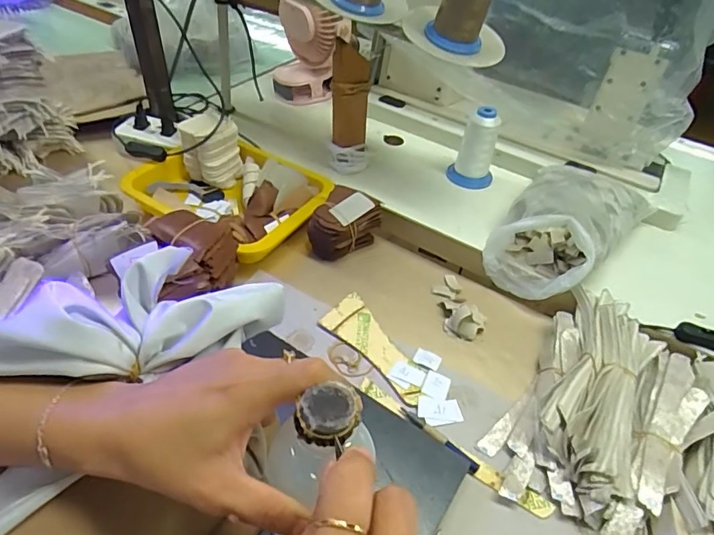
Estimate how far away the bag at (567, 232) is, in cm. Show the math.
Opposite edges: (499, 287), (609, 179)
Physical size ~ 20.5 cm
Size in the image = sqrt((609 - 499)**2 + (287 - 179)**2) = 154 px
Focal length ~ 480 px
Distance from the camera = focal length * physical size / size in the image = 480 * 20.5 / 154 = 63.9 cm
